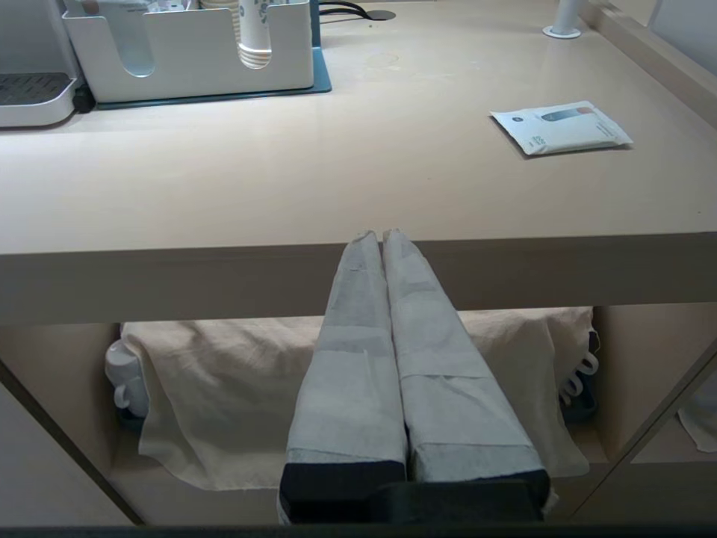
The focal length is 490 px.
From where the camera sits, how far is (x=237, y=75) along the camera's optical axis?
0.596m

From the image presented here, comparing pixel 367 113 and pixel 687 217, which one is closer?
pixel 687 217

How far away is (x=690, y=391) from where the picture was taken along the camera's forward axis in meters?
0.642

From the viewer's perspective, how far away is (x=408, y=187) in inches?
18.60

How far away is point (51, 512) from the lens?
789 mm

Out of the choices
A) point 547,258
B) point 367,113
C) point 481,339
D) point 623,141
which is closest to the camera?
point 547,258

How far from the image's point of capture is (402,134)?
0.547 meters

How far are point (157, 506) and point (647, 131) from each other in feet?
3.040

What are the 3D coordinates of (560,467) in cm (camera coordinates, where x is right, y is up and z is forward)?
(31.9, -31.6, 77.9)

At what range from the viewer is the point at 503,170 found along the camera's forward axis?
0.495 metres

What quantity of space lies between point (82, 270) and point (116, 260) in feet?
0.122

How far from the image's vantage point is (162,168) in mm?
496

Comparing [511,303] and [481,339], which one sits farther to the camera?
[481,339]

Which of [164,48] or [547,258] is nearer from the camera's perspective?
[547,258]

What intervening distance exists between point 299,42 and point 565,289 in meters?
0.412

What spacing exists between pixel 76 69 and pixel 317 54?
12.56 inches

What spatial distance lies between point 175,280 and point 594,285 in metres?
0.391

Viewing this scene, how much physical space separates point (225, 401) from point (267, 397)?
0.066 metres

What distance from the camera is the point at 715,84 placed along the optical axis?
0.587 meters

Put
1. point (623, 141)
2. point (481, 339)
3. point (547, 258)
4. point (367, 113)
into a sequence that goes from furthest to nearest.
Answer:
point (481, 339) → point (367, 113) → point (623, 141) → point (547, 258)

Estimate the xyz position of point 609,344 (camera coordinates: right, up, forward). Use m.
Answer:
(0.392, -0.120, 0.777)

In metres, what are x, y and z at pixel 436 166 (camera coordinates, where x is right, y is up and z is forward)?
(0.078, 0.105, 0.501)

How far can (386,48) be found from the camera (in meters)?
0.737
